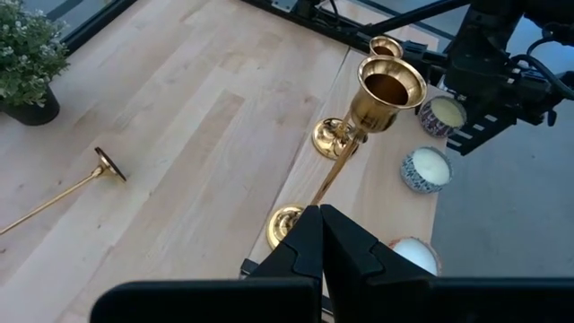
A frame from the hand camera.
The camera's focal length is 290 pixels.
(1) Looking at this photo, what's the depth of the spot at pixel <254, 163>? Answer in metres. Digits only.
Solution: 0.535
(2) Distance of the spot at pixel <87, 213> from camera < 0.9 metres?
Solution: Yes
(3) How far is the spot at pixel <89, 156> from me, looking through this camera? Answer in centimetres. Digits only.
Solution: 48.6
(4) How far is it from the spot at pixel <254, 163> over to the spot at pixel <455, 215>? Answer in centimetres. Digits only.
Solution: 139.2
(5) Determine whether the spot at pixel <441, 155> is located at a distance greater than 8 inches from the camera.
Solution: Yes
